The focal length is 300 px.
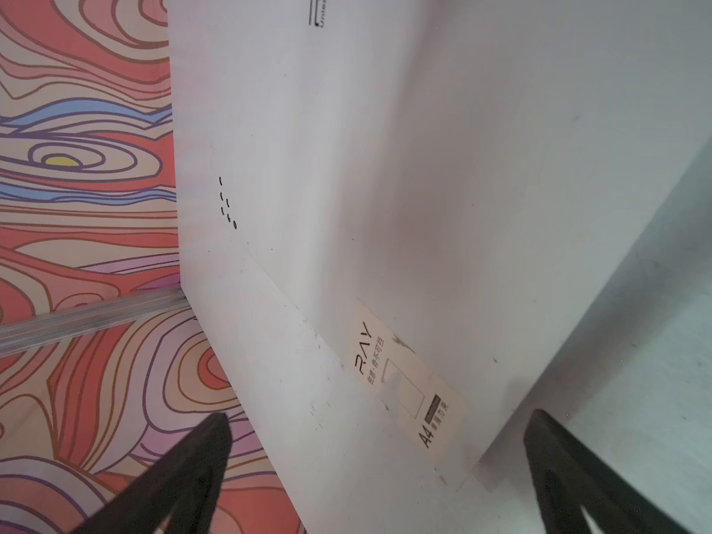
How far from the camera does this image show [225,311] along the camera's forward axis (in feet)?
1.46

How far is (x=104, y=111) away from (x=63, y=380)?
39.7 cm

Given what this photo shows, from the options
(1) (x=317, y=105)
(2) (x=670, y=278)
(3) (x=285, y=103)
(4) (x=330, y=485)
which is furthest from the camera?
(4) (x=330, y=485)

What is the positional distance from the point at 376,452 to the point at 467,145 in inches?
8.72

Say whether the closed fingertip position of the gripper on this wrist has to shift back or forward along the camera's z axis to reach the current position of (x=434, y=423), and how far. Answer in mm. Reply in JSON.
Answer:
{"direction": "forward", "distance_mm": 67}

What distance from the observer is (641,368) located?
10.3cm

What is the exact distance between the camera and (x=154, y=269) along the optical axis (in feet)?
2.02

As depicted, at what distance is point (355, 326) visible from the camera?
0.645ft

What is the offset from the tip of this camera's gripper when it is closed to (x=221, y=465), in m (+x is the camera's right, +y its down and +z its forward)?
(-0.045, 0.007, 0.000)

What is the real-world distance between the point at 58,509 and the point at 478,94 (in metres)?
0.62

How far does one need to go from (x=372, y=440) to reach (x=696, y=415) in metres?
0.19

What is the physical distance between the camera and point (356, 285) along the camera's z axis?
18.6cm

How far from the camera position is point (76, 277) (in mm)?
542

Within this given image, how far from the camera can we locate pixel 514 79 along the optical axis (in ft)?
0.29

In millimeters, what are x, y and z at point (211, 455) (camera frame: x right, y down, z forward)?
(-41, 50, 88)

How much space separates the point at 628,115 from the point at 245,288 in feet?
1.20

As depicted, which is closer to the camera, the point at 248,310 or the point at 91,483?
the point at 248,310

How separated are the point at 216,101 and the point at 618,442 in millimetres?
402

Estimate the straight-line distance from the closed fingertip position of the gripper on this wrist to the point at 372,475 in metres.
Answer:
0.19

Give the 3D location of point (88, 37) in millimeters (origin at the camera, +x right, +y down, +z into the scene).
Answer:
(-331, -267, 384)

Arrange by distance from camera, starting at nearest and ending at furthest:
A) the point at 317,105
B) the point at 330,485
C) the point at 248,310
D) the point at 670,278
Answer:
the point at 670,278 < the point at 317,105 < the point at 330,485 < the point at 248,310

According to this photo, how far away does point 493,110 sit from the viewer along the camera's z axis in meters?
0.10

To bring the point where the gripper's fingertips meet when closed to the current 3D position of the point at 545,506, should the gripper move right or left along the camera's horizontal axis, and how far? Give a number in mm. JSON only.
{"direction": "right", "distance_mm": 49}

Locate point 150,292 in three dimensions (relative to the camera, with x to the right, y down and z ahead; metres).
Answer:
(-0.420, 0.049, 0.635)

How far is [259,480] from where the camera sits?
464 mm

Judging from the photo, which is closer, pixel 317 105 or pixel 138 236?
pixel 317 105

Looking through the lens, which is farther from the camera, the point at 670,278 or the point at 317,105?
the point at 317,105
